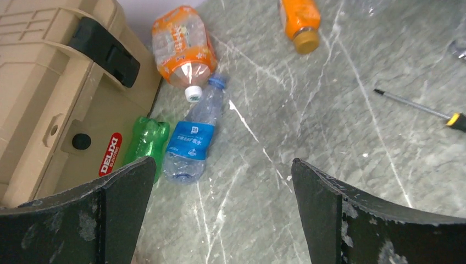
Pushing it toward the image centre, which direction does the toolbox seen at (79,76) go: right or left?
right
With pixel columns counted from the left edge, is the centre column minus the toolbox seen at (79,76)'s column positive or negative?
positive
